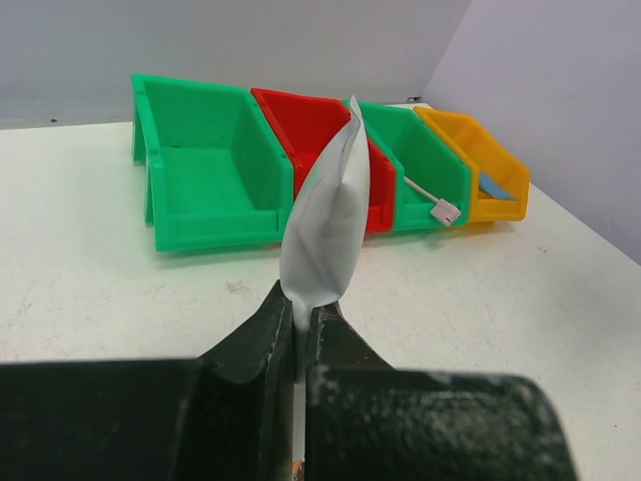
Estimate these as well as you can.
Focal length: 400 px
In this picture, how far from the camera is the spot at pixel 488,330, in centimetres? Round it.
41 centimetres

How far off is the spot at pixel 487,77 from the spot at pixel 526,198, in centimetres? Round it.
35 centimetres

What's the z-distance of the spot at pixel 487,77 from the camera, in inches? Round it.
30 inches

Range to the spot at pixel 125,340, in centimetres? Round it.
28 centimetres

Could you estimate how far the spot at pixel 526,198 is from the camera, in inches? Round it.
21 inches

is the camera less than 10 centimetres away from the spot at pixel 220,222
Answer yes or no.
No

